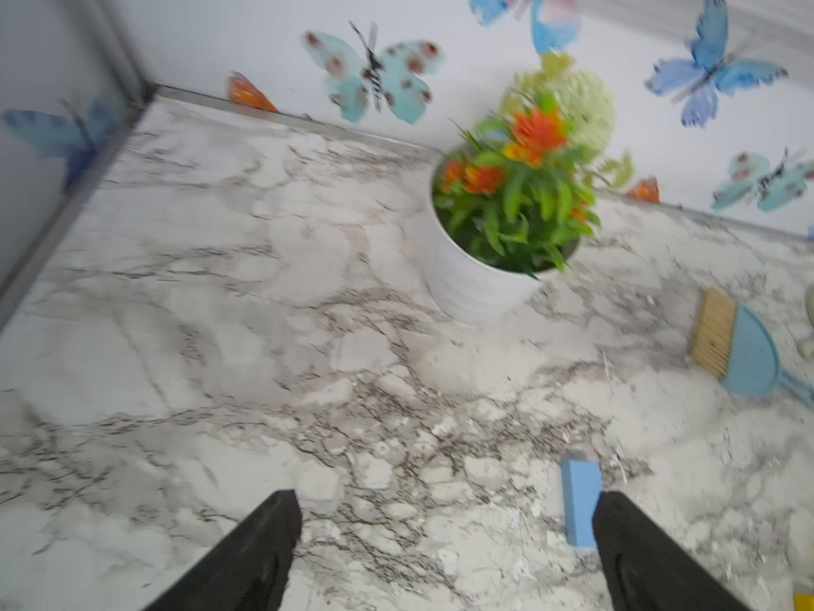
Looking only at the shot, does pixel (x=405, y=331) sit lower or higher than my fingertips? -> higher
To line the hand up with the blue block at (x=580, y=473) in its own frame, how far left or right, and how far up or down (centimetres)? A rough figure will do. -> right by 12 centimetres / down by 16 centimetres
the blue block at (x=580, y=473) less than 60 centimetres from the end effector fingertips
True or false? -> true
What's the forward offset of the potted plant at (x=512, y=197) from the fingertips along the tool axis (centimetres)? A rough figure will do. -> 13 centimetres
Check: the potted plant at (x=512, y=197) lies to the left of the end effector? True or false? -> false
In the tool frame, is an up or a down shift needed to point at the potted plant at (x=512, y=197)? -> up
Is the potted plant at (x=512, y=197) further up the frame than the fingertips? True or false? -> true
